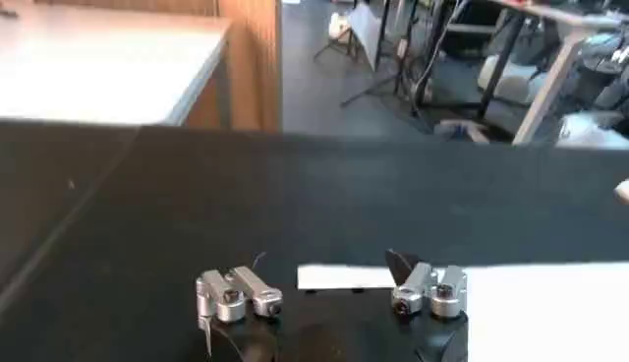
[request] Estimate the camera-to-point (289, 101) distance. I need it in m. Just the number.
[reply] 2.356
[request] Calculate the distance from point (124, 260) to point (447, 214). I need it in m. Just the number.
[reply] 0.287
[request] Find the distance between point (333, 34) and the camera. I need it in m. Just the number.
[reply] 3.488
